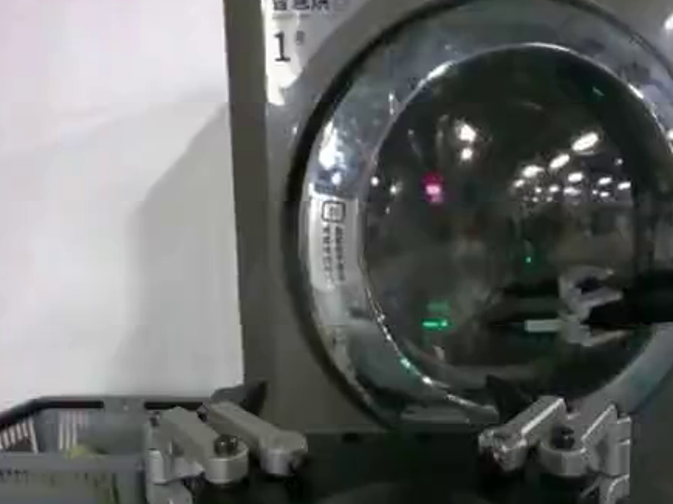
Prompt: How far away from the viewer does the point at [458, 190] sit?
Response: around 62.9 centimetres

Prompt: Work out how far the point at [604, 248] is from the camera's viewpoint.
Response: around 65.8 centimetres

Prompt: The point at [70, 484] is further than the point at [554, 217] by how much?
Response: around 16.9 centimetres

Prompt: What's the spatial distance between the point at [604, 248] and the point at [481, 204]?
Response: around 18.1 centimetres

